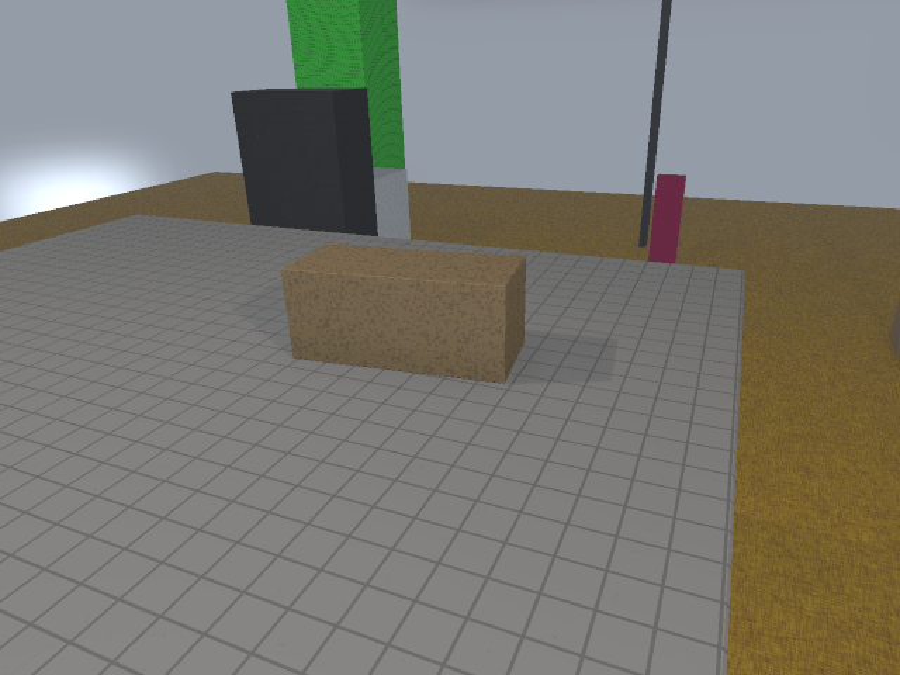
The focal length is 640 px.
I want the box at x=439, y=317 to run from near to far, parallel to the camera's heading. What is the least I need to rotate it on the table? 72°.
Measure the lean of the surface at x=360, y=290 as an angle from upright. 0°.
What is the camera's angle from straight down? 66°.
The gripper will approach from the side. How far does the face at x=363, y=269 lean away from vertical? 88°.
